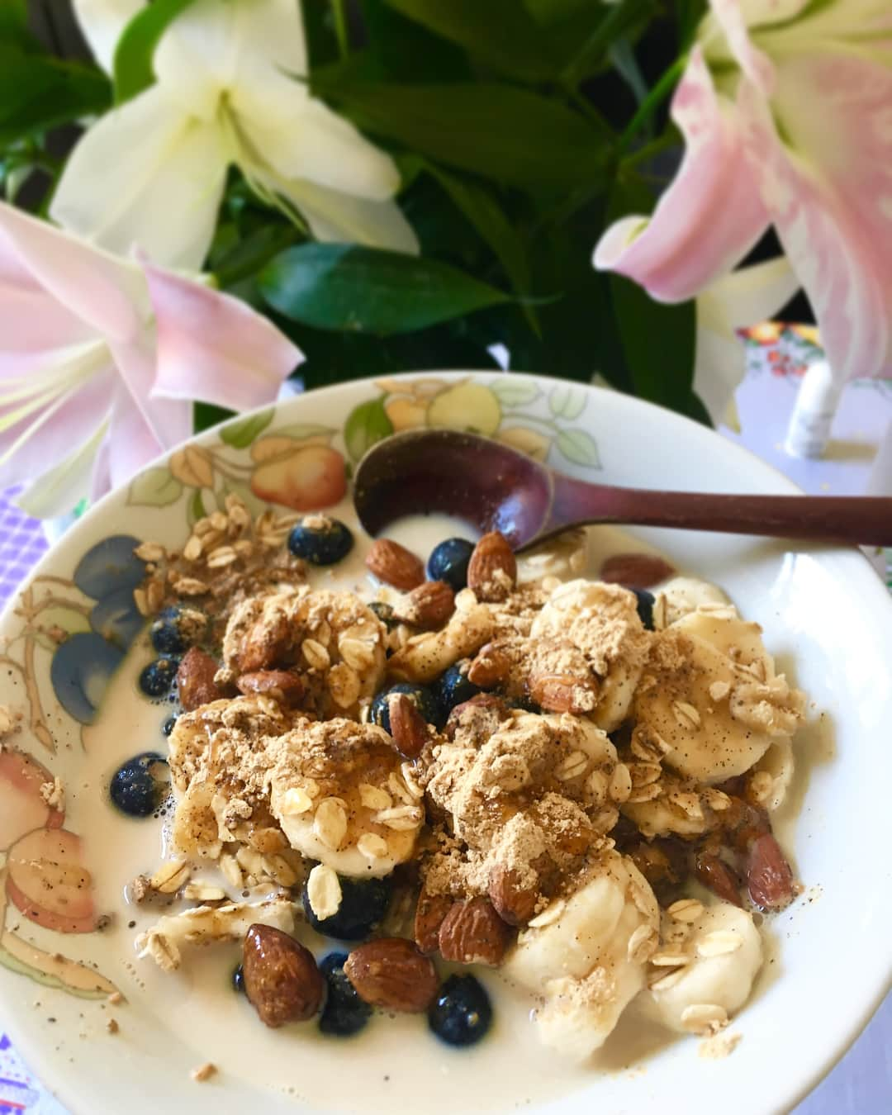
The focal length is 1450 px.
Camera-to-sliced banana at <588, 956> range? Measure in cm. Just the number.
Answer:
28.5
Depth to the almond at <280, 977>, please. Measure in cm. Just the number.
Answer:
28.7
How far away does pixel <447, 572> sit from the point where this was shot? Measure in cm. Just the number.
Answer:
36.5
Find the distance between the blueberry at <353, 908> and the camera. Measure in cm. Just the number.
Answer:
29.5
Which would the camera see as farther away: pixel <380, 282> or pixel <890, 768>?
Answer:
pixel <380, 282>
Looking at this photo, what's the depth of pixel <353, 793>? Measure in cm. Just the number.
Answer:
30.4
